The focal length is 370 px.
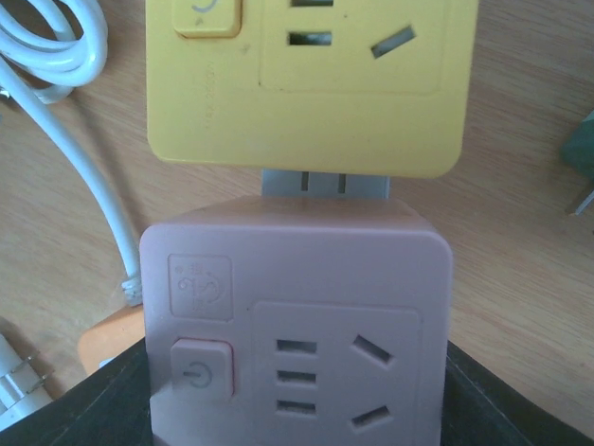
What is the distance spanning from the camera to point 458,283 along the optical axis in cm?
15.1

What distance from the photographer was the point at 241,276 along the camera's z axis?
7.1cm

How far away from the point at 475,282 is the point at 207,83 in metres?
0.13

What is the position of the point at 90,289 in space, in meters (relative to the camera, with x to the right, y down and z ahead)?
(-0.101, 0.033, 0.181)

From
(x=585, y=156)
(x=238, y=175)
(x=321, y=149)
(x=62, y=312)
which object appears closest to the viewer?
(x=321, y=149)

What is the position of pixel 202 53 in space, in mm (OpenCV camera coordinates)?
(-17, -31, 68)

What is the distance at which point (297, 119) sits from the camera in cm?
6.7

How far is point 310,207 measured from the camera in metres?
0.09

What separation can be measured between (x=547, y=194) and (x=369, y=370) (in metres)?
0.11

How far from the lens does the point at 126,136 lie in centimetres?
16.6

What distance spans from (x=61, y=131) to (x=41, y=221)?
0.05 m

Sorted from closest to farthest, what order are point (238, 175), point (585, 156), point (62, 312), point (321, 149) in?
1. point (321, 149)
2. point (585, 156)
3. point (238, 175)
4. point (62, 312)

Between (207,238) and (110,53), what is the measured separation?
136mm

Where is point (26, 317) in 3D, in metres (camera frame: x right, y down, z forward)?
(-0.141, 0.049, 0.190)

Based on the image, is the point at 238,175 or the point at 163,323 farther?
the point at 238,175

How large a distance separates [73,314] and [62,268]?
24 millimetres

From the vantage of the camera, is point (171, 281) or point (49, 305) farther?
point (49, 305)

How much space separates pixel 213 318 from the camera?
0.07 meters

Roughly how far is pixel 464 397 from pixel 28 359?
0.700 feet

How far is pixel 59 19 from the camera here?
0.15 metres

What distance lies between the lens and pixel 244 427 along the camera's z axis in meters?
0.07

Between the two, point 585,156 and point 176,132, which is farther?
point 585,156

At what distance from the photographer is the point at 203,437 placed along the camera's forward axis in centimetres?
7.7
